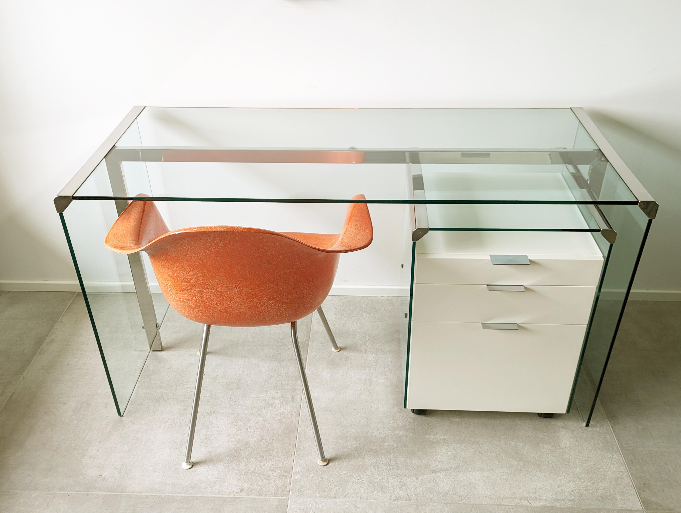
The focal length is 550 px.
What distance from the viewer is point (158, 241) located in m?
1.11

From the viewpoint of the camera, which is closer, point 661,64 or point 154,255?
point 154,255

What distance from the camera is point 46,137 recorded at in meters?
1.80

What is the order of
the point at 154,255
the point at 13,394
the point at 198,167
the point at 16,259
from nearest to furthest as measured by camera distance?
the point at 154,255, the point at 198,167, the point at 13,394, the point at 16,259

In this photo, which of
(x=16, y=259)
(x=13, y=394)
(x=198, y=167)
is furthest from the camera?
(x=16, y=259)

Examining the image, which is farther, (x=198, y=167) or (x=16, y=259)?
(x=16, y=259)

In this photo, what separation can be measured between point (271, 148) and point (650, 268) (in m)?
1.45

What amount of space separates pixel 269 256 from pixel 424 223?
1.23ft

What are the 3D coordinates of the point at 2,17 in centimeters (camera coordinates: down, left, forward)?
(-69, 97, 159)

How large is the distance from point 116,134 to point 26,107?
17.9 inches

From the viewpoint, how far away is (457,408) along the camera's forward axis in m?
1.55

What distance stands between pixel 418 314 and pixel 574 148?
60 centimetres

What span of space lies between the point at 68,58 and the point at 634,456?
77.5 inches

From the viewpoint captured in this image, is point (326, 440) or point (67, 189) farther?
point (326, 440)

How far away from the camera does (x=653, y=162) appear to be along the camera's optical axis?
1.76 metres

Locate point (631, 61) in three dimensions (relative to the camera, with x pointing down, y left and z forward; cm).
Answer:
(-56, -84, 159)

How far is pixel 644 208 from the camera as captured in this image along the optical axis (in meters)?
1.18

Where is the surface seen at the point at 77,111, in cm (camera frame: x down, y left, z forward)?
(-46, 83, 175)

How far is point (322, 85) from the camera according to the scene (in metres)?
1.68

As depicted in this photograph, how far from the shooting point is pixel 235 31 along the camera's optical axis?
160 centimetres

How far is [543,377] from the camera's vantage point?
147 centimetres

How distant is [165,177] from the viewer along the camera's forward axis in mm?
1343

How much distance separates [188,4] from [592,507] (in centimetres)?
170
